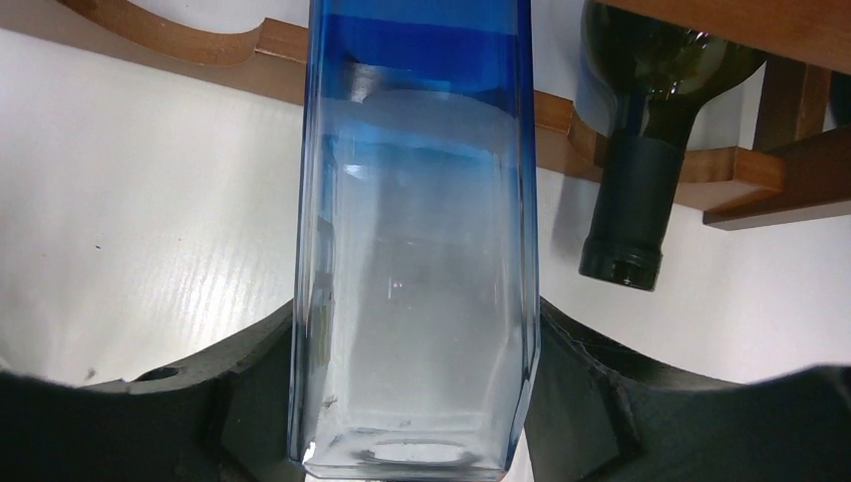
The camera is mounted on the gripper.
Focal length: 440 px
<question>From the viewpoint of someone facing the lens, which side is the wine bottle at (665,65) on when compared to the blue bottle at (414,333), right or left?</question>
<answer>left</answer>
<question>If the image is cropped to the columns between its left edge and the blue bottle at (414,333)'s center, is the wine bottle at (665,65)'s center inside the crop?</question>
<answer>no</answer>
